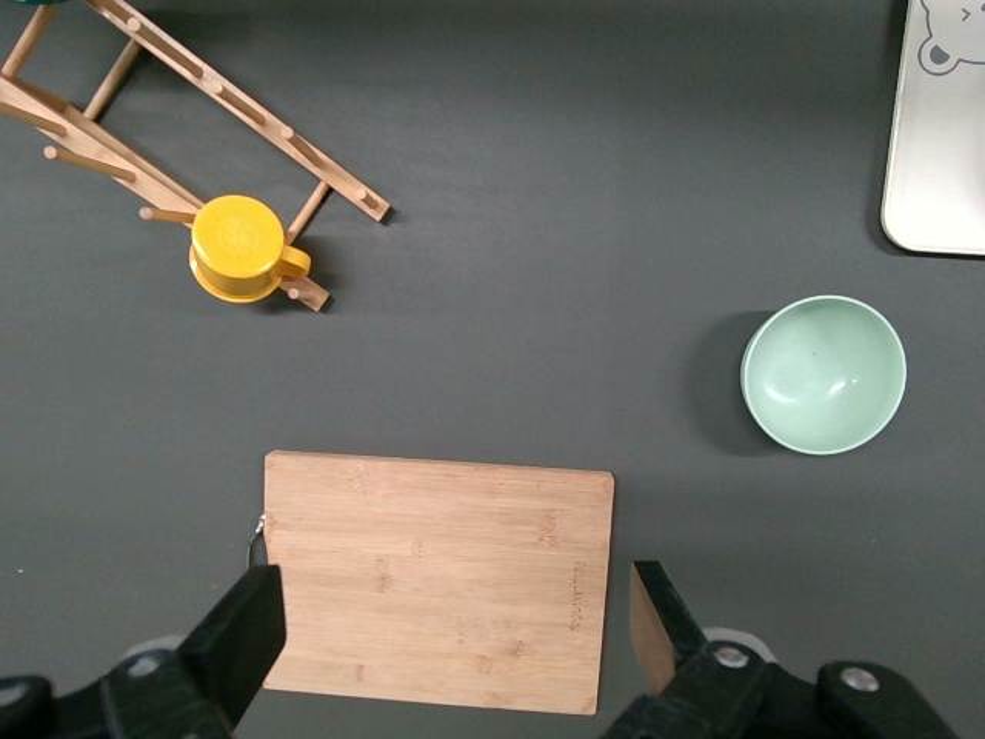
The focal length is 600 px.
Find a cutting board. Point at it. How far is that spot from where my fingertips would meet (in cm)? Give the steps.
Where the fingertips would meet: at (459, 601), depth ≈ 16.4 cm
Cutting board: at (447, 581), depth ≈ 56.7 cm
Forward = object depth - fingertip depth = 56.7 - 16.4 = 40.3 cm
Right of the fingertips ≈ -3.7 cm
Down from the fingertips ≈ 13.3 cm
Distance = sqrt(forward^2 + right^2 + down^2) = sqrt(40.3^2 + (-3.7)^2 + 13.3^2) = 42.6 cm
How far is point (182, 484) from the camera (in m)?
0.582
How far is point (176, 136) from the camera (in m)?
0.556
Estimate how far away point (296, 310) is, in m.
0.565
